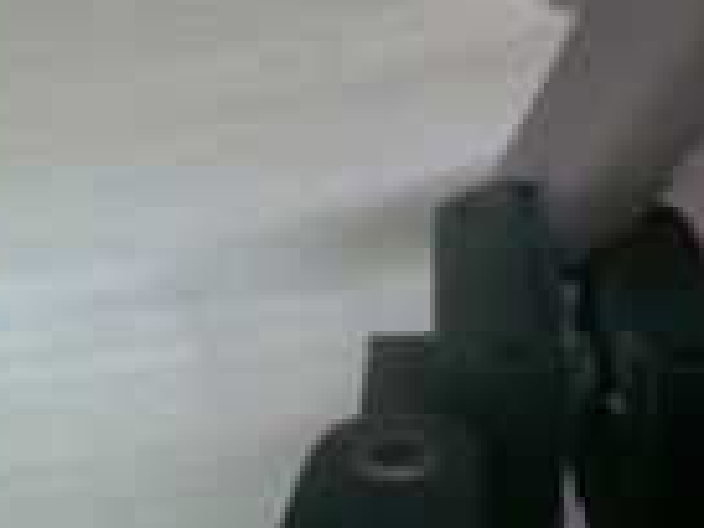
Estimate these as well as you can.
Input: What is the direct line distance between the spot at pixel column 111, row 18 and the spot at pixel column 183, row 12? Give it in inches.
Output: 0.8 inches
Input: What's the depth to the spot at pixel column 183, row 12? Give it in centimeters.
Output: 30.7 centimeters
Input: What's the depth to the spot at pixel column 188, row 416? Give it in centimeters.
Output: 28.9 centimeters
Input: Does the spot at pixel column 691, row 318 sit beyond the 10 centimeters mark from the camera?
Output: Nope
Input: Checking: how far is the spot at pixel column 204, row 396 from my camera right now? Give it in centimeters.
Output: 29.0 centimeters
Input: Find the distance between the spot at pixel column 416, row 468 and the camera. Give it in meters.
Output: 0.074 meters
